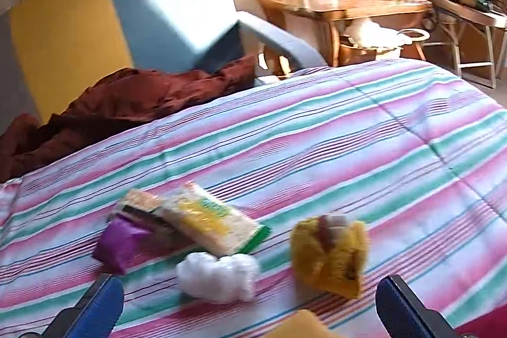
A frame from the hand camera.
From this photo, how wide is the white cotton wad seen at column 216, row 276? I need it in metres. about 0.039 m
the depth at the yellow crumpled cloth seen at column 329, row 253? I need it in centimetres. about 22.8 cm
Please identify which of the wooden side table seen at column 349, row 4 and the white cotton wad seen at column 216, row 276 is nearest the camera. the white cotton wad
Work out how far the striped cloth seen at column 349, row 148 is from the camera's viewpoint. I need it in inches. about 14.7 in
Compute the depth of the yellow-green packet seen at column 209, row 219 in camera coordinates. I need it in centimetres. about 29.3 cm
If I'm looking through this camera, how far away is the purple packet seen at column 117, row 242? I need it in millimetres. about 288 mm
